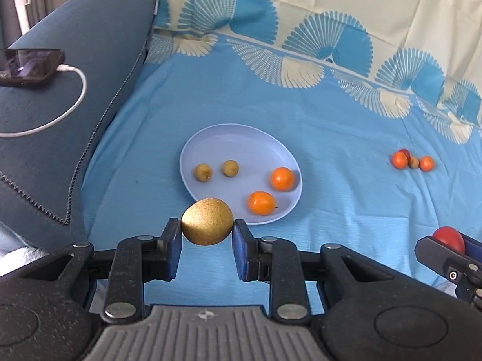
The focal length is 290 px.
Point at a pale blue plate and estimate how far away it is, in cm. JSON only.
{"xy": [217, 144], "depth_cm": 49.5}
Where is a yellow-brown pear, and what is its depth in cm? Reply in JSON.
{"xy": [208, 221], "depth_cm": 13.3}
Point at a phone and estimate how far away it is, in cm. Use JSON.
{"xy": [11, 67], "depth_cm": 30.8}
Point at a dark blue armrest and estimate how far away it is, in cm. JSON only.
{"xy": [34, 139], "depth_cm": 28.4}
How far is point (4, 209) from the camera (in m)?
0.24
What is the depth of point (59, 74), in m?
0.34
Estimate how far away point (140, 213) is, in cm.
39.8
